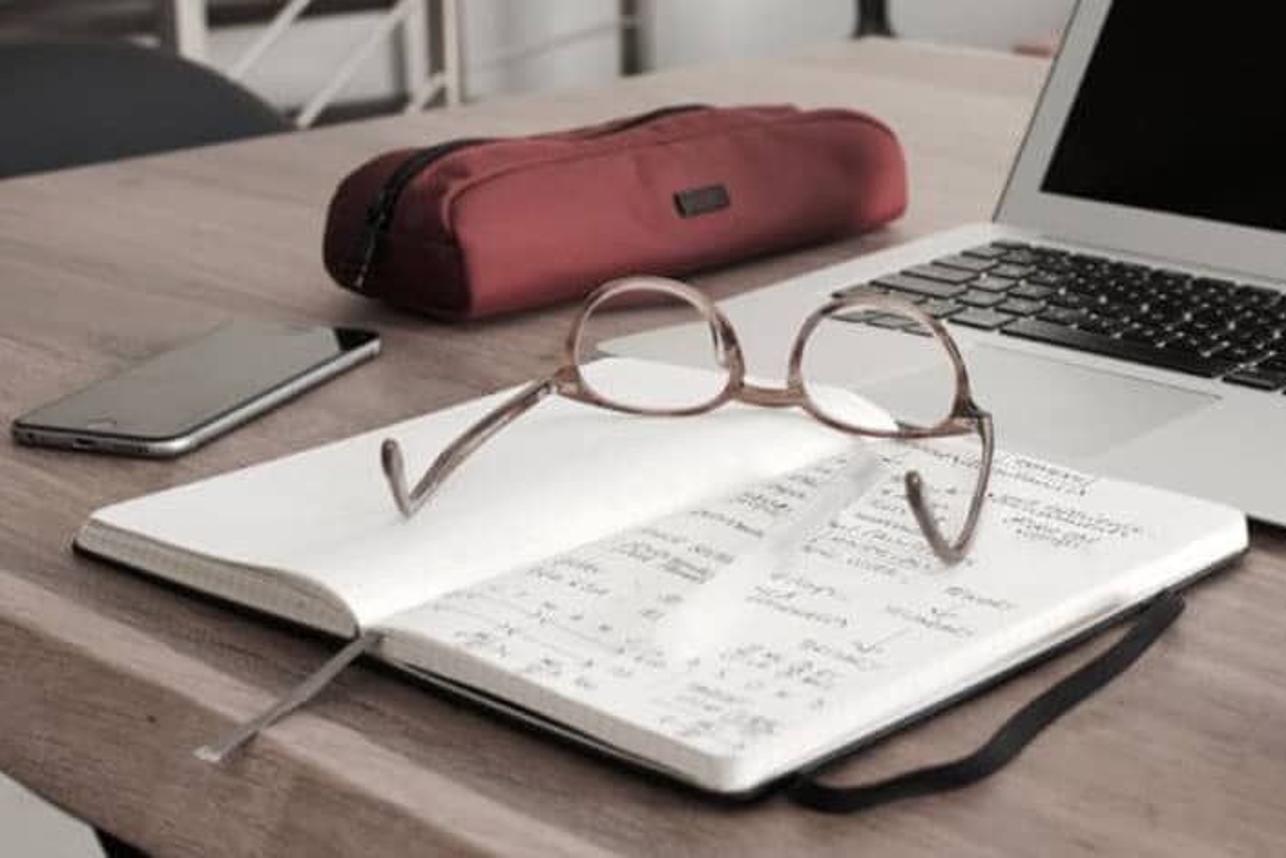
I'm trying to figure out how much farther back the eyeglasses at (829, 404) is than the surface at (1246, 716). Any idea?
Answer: 5.3 inches
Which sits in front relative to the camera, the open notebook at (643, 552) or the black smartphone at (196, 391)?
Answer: the open notebook
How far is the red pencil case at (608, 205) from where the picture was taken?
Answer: 48.4 inches
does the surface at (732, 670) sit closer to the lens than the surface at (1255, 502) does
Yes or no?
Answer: yes
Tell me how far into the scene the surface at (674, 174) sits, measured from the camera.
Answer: 49.6 inches
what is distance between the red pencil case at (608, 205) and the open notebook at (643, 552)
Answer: 13.4 inches
